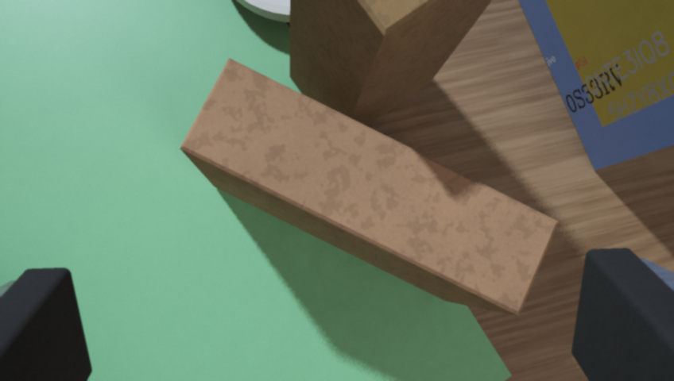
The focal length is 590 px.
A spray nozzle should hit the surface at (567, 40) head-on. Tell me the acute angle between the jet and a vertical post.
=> 90 deg
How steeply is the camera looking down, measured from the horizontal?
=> 81 deg
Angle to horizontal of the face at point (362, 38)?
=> 90 deg
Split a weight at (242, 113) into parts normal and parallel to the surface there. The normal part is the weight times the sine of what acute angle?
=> 90 deg
